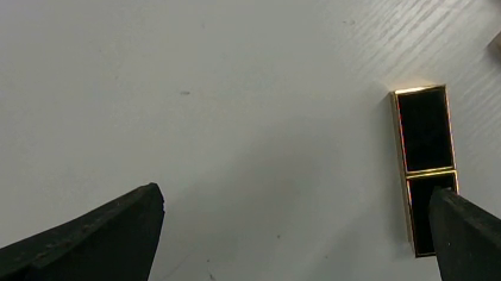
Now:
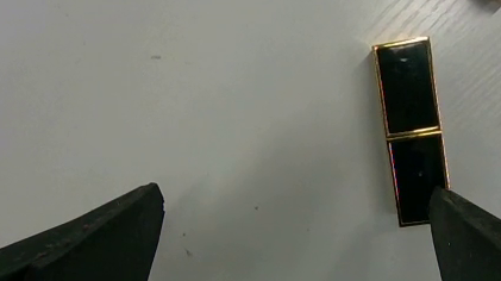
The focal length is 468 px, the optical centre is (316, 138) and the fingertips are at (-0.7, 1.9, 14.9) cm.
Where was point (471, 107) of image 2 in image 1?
[480, 146]
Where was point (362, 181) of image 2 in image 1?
[378, 212]
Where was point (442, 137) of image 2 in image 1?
[455, 176]
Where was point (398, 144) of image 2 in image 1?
[415, 182]
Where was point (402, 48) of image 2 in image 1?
[422, 93]
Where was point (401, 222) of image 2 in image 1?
[417, 252]
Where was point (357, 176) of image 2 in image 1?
[374, 208]
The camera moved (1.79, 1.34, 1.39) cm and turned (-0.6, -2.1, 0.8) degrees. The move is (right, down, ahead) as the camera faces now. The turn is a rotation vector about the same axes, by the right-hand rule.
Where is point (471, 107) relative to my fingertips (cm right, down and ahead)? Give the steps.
Same point in image 1: (480, 146)
Lens distortion: small
Without the rotation = (480, 146) rotated by (0.6, 2.1, -0.8) degrees = (500, 139)
Parallax in y = 139 - 107 = 32 px
Pixels from centre = 139 - 138 = 1 px
Depth = (focal length · move down - pixels from centre · move ahead) / parallax = (468 · 1.34 - 1 · 1.39) / 32 = (627.12 - 1.39) / 32 = 625.73 / 32 = 19.6 cm
Right of the camera = (x - centre x) · depth / focal length = (471 - 316) · 19.6 / 468 = 6.5 cm
Down from the camera = (y - centre y) · depth / focal length = (107 - 138) · 19.6 / 468 = -1.3 cm
Offset = (right, down, depth) - fingertips = (6.5, -1.3, 19.6) - (-0.7, 1.9, 14.9) = (7.2, -3.2, 4.7) cm
Between the fingers? no
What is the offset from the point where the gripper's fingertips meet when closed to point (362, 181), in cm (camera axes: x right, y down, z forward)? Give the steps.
Same point in image 1: (378, 212)
Lens distortion: small
Without the rotation = (378, 212) rotated by (0.6, 2.1, -0.8) degrees = (396, 206)
Parallax in x = 396 - 362 = 34 px
Pixels from centre = 396 - 316 = 80 px
Depth = (focal length · move right - pixels from centre · move ahead) / parallax = (468 · 1.79 - 80 · 1.39) / 34 = (837.72 - 111.2) / 34 = 726.52 / 34 = 21.4 cm
Right of the camera = (x - centre x) · depth / focal length = (362 - 316) · 21.4 / 468 = 2.1 cm
Down from the camera = (y - centre y) · depth / focal length = (181 - 138) · 21.4 / 468 = 2.0 cm
Offset = (right, down, depth) - fingertips = (2.1, 2.0, 21.4) - (-0.7, 1.9, 14.9) = (2.8, 0.1, 6.5) cm
Between the fingers? no
